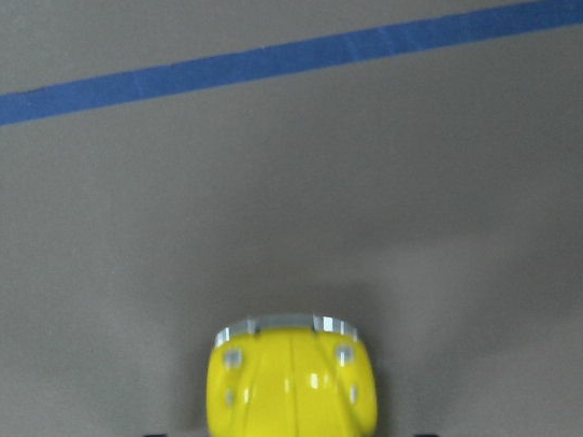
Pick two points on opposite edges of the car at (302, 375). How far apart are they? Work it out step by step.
Physical size ~ 4.8 cm
Endpoints: (207, 375), (373, 375)
Size in the image = 373 - 207 = 166 px
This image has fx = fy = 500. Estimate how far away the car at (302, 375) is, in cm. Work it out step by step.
Distance = focal length * physical size / size in the image = 500 * 4.8 / 166 = 14.5 cm
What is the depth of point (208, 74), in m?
0.169
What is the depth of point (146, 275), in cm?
16.6
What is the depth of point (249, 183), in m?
0.167
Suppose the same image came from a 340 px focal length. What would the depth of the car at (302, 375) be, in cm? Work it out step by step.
Distance = focal length * physical size / size in the image = 340 * 4.8 / 166 = 9.8 cm
